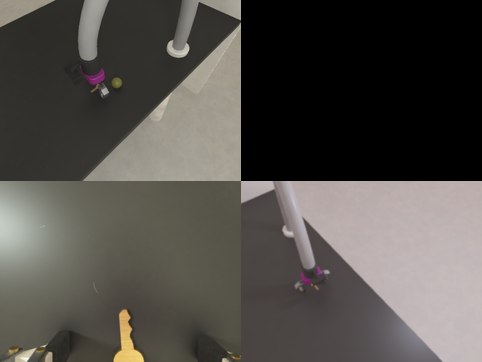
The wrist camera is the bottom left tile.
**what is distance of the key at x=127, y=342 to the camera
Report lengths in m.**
0.123 meters.

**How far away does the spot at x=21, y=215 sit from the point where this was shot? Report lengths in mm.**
122 millimeters.

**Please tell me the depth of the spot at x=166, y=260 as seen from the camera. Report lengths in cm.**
12.2 centimeters.

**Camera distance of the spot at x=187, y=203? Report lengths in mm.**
120 millimeters.

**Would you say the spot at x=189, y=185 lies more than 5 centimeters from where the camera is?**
Yes.

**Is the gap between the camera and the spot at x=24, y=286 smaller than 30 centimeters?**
Yes.

